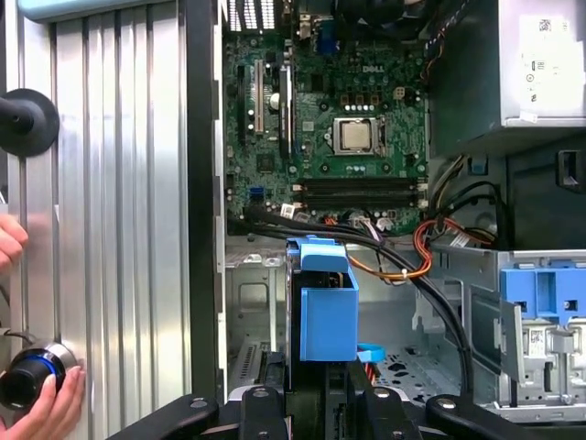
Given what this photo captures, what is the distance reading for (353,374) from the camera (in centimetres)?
12.8

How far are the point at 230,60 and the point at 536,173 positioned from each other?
379 mm

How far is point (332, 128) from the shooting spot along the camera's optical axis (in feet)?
1.435

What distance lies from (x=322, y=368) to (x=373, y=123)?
0.361 meters

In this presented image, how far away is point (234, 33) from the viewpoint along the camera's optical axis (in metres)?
0.431

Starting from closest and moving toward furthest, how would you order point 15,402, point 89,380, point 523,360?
1. point 523,360
2. point 15,402
3. point 89,380

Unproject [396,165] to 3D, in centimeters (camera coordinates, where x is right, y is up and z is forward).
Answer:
(12.7, 7.2, 44.3)

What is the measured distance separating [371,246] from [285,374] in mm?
264

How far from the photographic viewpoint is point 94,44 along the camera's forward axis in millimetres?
450

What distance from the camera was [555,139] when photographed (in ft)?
1.164

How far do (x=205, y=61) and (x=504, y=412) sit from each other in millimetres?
372

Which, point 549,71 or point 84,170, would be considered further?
point 84,170

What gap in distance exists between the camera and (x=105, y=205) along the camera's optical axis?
44.8cm

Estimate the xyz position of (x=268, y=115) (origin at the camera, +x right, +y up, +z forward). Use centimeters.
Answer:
(-2.9, 13.0, 43.5)

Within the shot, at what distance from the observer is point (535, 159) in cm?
40.4

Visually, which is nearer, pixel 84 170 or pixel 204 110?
pixel 204 110

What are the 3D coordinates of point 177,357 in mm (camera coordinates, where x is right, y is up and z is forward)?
(-145, -167, 451)

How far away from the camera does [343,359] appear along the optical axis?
12.3 cm

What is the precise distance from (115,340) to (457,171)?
466mm

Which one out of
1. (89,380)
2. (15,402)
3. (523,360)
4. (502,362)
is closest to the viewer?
(523,360)

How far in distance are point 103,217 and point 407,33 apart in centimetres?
41.3

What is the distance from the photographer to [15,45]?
449 mm

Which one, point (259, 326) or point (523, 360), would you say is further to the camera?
point (259, 326)
